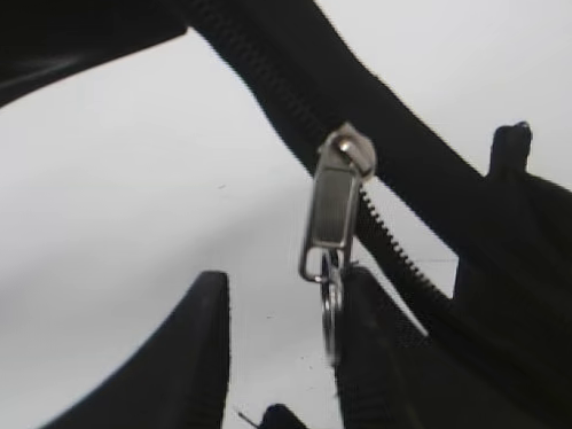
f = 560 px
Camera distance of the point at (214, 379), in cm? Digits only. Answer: 10.1
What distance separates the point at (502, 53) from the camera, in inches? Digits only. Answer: 15.5
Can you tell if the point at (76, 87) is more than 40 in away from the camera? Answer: Nope
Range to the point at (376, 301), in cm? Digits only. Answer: 10.2
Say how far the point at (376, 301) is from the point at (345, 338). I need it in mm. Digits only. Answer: 9
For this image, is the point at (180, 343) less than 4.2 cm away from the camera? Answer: Nope
